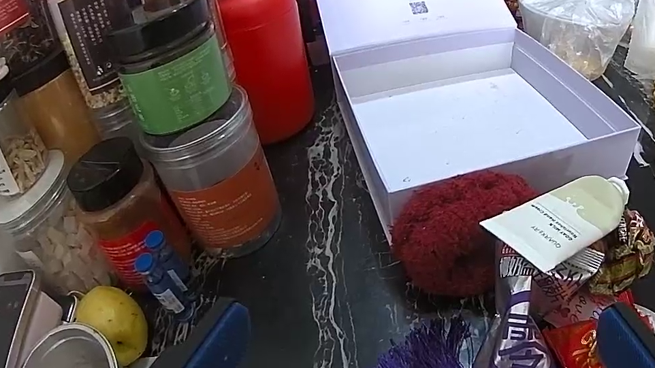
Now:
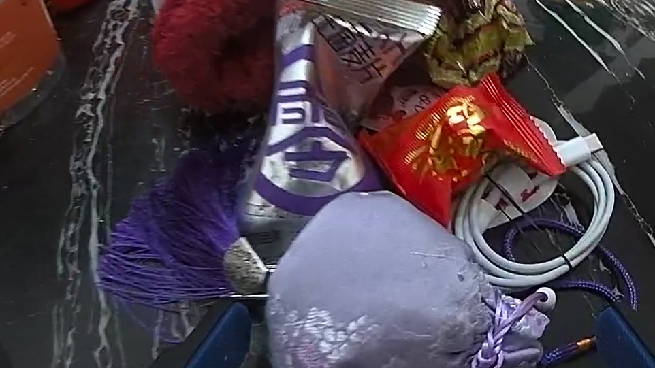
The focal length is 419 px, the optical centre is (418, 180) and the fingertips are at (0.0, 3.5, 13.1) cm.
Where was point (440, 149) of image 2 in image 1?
[594, 353]
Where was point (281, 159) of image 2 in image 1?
[508, 358]
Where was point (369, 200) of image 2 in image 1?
out of view
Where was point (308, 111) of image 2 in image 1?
[527, 333]
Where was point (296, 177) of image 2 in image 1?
out of view
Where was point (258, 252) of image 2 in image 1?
out of view
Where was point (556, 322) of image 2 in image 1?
out of view
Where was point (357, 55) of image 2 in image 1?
[552, 289]
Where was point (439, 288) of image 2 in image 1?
out of view
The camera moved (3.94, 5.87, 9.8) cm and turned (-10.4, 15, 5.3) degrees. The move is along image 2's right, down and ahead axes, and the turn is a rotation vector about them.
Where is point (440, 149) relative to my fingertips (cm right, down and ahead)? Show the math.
In image 1: (594, 353)
Lens distortion: too large to triangulate
Depth ≈ 13.5 cm
Right of the camera = (x - centre x) * depth / focal length = (440 - 418) * 13.5 / 419 = 0.7 cm
Down from the camera = (y - centre y) * depth / focal length = (149 - 180) * 13.5 / 419 = -1.0 cm
Offset = (right, down, depth) - fingertips = (0.7, -1.0, 13.5) - (0.0, 3.5, 13.1) = (0.7, -4.5, 0.4) cm
Would closing now pinch that exact spot? no
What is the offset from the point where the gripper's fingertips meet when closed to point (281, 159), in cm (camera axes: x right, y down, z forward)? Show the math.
In image 1: (508, 358)
Lens distortion: too large to triangulate
Depth ≈ 12.2 cm
Right of the camera ≈ -4.2 cm
Down from the camera ≈ -0.6 cm
Offset = (right, down, depth) - fingertips = (-4.2, -0.6, 12.2) - (0.0, 3.5, 13.1) = (-4.2, -4.1, -0.9) cm
Would closing now pinch that exact spot? no
